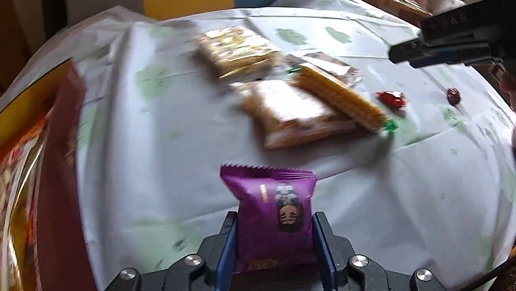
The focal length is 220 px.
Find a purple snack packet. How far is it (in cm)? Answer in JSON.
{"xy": [275, 226], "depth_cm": 10.4}
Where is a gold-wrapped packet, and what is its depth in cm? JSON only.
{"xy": [313, 79], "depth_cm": 18.5}
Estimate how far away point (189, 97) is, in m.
0.197
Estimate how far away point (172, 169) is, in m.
0.148
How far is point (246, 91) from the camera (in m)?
0.190
